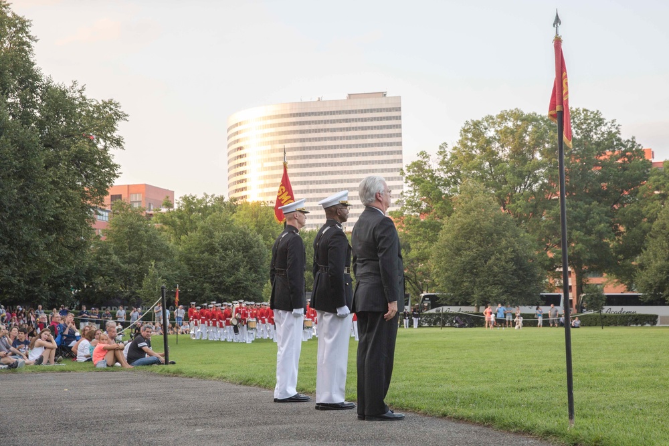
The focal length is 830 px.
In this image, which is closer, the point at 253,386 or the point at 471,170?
the point at 253,386

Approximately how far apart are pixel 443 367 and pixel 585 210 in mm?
50320

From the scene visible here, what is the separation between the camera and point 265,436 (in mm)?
7039

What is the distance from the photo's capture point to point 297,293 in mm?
10180

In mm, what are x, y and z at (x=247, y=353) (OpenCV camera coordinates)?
(-2421, 3645, 23141)

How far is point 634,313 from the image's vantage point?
54312 mm

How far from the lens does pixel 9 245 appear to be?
95.2 ft

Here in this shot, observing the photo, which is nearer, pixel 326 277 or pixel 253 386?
pixel 326 277

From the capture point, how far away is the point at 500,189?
6650cm

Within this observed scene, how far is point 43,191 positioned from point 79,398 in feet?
66.6

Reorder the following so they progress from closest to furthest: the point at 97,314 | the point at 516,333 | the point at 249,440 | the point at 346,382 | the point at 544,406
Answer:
the point at 249,440, the point at 544,406, the point at 346,382, the point at 516,333, the point at 97,314

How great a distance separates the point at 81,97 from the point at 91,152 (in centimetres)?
497

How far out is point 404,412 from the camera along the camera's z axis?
8.77 metres

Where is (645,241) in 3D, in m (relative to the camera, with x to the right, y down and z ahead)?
(22.43, 1.30, 59.78)

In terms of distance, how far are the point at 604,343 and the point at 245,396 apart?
1549 centimetres

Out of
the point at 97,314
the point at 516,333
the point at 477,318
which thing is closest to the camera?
the point at 516,333

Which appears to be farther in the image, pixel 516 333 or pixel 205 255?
pixel 205 255

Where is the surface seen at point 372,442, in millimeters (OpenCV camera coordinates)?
(307, 1755, 6605)

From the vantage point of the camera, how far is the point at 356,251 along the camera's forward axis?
833cm

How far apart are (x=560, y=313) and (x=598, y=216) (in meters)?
7.97

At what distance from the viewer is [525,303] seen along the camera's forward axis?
60688 mm

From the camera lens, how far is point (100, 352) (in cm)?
1862

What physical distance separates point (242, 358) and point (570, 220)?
1840 inches
